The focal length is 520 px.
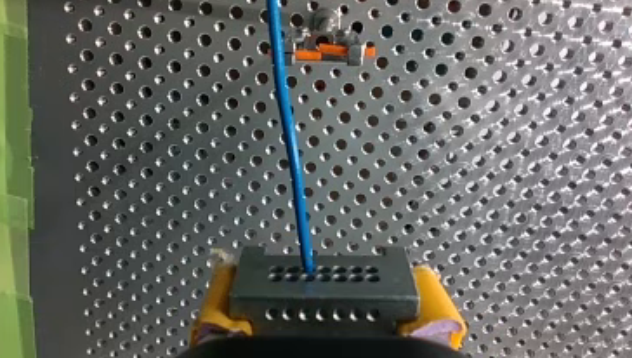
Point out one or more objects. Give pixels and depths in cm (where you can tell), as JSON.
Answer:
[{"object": "connector", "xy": [322, 285]}, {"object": "blue cable", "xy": [289, 136]}, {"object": "orange clip", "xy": [327, 49], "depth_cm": 19.7}]

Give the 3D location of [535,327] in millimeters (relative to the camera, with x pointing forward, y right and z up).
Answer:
(425, 180, -122)

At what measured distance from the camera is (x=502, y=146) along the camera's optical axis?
1.229 ft

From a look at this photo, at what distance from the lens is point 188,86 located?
37.1 cm

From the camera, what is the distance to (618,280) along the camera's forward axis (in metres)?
0.41

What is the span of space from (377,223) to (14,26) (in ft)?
0.94

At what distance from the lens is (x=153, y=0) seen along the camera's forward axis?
35.0cm

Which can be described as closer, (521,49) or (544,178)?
(521,49)

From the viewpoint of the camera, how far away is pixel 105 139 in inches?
15.10

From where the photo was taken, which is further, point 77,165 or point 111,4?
point 77,165

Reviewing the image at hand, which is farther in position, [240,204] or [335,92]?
[240,204]

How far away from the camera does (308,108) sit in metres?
0.37

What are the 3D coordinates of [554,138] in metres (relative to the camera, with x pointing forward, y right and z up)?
(0.371, 0.168, 0.029)

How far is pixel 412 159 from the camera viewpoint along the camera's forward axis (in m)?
0.38

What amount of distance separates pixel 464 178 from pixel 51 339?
1.213 ft

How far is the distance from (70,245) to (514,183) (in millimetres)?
345

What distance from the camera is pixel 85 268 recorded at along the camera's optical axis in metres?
0.42

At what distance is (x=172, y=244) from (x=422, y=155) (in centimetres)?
20.6
